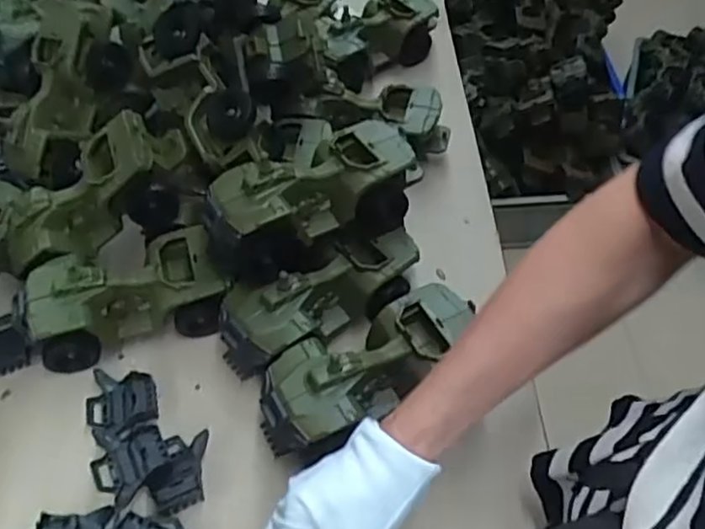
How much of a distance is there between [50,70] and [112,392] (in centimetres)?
31.9

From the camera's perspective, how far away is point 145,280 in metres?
0.565

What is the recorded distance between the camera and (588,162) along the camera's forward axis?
4.721 ft

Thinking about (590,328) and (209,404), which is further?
(209,404)

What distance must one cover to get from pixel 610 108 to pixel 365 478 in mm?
1275

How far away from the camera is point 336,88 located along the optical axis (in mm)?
701

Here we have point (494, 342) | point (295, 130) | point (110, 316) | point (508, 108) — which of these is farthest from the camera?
point (508, 108)

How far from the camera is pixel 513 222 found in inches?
56.67

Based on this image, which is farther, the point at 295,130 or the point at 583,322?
the point at 295,130

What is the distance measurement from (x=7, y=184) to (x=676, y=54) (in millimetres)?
1407

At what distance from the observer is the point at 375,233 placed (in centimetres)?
58.7

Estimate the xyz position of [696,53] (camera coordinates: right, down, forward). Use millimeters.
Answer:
(761, -467, 1465)

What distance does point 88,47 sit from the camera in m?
0.630

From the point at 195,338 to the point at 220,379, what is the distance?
4.9 cm

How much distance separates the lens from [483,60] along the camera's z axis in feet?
4.766

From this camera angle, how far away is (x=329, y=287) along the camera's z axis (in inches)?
22.59

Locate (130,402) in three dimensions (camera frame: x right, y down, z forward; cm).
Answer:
(-18.7, 11.6, 55.7)

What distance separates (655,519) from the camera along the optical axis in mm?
288

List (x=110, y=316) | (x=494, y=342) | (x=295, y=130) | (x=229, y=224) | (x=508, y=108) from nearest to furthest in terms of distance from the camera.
(x=494, y=342)
(x=229, y=224)
(x=110, y=316)
(x=295, y=130)
(x=508, y=108)

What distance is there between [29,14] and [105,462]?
476 millimetres

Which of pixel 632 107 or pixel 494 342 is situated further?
pixel 632 107

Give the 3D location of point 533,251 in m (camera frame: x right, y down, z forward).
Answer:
(0.109, -0.008, 0.400)

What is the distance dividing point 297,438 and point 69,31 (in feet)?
1.440
